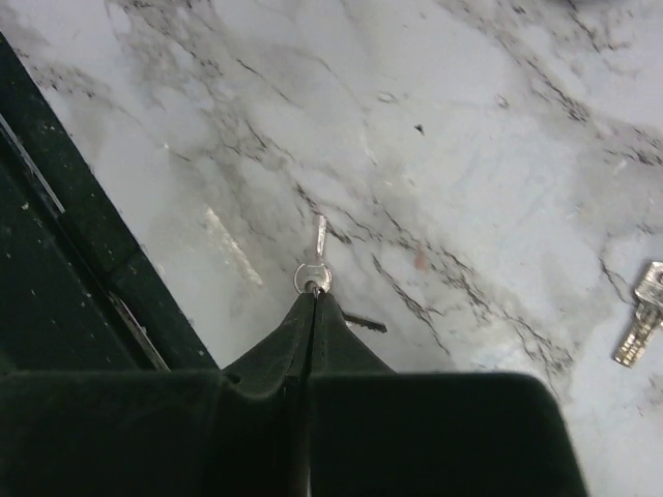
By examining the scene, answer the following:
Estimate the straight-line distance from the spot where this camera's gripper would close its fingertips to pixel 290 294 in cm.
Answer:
1.6

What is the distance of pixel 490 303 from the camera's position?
6.16 inches

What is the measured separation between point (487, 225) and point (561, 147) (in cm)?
4.1

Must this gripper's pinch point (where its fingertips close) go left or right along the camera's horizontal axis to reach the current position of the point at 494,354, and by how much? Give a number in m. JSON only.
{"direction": "right", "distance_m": 0.068}

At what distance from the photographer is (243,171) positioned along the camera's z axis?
161 mm

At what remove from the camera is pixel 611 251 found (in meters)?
0.15

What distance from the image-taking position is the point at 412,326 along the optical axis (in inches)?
6.22

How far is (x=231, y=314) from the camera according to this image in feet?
0.53

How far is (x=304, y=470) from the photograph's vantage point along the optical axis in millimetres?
68

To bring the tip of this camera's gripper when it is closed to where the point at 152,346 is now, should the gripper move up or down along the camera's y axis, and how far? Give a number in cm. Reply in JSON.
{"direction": "down", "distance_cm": 2.0}

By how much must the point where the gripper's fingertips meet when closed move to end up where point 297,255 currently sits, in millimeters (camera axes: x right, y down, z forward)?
(-8, -18, 11)

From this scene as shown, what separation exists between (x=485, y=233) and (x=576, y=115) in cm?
5.7

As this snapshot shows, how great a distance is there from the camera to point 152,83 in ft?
0.53

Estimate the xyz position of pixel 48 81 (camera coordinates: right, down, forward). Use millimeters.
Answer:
(-117, -69, 164)

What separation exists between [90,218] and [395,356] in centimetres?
13.7

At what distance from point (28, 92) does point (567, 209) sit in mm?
223

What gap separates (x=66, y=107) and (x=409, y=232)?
0.15 metres

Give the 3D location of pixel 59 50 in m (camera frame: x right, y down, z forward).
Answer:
(-0.112, -0.082, 0.164)

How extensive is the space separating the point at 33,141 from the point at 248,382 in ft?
0.53

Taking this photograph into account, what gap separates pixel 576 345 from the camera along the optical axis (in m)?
0.15

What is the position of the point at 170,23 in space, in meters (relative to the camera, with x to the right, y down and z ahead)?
(-0.066, -0.091, 0.161)

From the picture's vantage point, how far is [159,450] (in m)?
0.03
